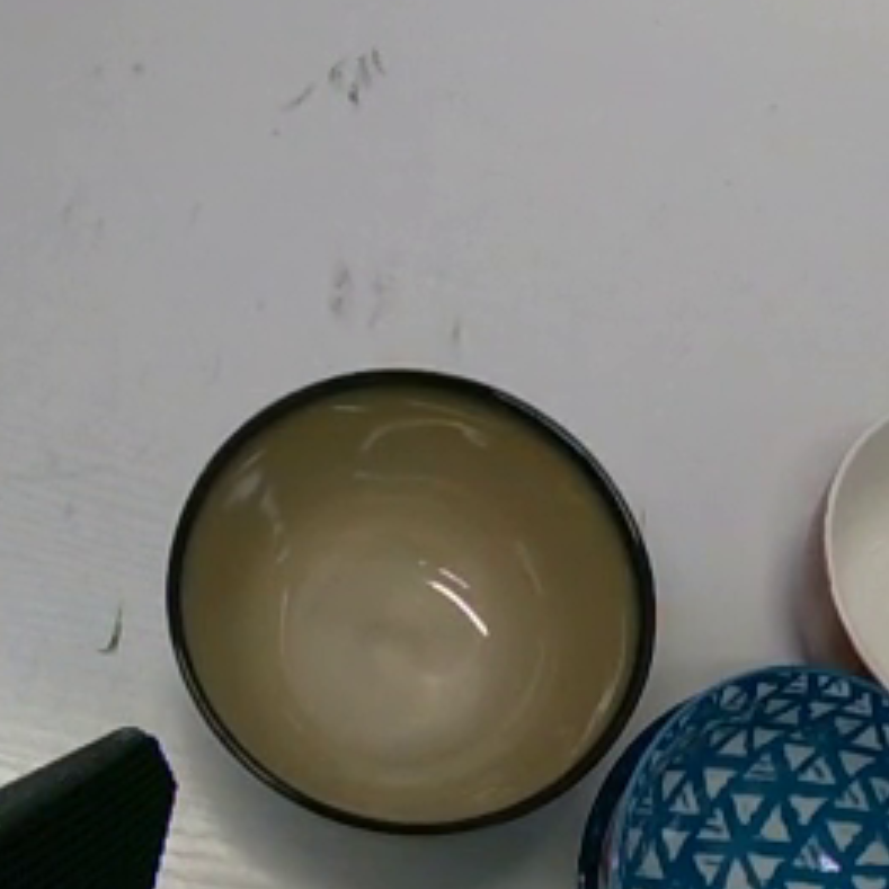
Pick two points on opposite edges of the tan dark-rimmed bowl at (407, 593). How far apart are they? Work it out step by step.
Physical size ~ 12.2 cm
Edge pixels: (195, 494), (630, 712)
Size in the image = sqrt((630 - 195)**2 + (712 - 494)**2) = 487 px
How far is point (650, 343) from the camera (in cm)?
45.4
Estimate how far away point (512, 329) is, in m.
0.440
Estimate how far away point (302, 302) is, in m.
0.422
